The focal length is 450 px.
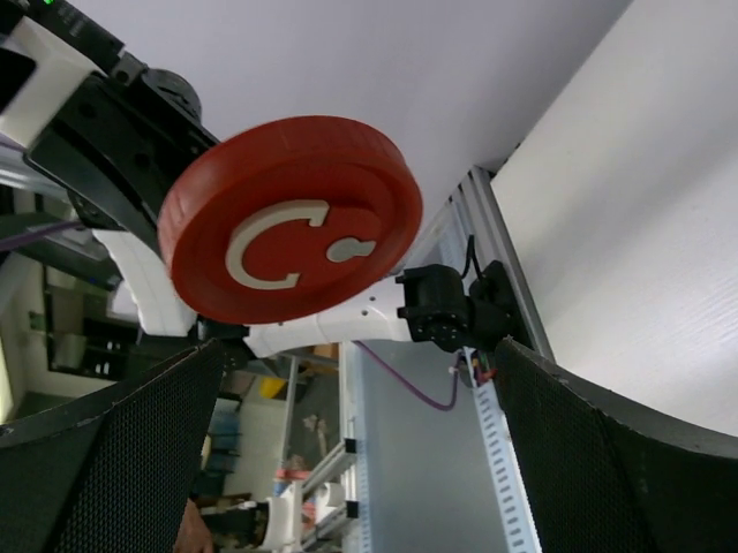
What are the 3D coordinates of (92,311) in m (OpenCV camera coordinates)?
(-2.535, 0.287, 4.113)

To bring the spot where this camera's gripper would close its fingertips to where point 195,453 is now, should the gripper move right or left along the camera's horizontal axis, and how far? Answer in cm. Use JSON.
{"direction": "left", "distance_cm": 4.3}

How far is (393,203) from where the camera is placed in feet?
0.666

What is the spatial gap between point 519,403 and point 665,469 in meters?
0.062

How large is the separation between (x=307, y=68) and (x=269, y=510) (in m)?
0.908

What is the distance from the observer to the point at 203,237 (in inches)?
6.78

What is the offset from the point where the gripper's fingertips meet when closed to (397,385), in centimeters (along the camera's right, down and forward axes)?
(5.4, 16.6, 65.3)

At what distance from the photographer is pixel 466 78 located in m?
0.629

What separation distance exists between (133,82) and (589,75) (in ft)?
1.713

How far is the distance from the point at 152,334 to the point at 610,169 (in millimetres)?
537

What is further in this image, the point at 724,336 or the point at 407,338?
the point at 407,338

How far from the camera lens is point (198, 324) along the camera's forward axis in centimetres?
52.3

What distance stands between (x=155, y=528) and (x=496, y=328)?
0.482 meters

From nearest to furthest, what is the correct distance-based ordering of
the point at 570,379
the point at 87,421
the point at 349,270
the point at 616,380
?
the point at 87,421
the point at 570,379
the point at 349,270
the point at 616,380

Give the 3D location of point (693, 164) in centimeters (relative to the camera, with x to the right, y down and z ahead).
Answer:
(28.7, -10.3, 39.5)

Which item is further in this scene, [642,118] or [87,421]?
[642,118]

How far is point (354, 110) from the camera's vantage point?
660 millimetres

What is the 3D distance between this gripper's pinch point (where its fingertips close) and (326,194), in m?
0.065

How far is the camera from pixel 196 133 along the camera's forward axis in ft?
0.817

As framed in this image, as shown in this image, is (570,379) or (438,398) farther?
(438,398)

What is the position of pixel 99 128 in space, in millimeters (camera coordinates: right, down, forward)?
(-131, -74, 218)

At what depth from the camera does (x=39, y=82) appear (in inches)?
8.44

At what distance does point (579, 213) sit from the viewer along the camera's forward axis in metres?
0.508

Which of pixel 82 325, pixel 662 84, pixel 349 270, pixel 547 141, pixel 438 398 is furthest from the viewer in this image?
pixel 82 325

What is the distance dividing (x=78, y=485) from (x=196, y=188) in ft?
0.359

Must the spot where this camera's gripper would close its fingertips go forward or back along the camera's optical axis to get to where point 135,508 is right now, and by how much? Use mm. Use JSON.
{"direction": "back", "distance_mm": 58}

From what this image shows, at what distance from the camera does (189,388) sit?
11.7 cm
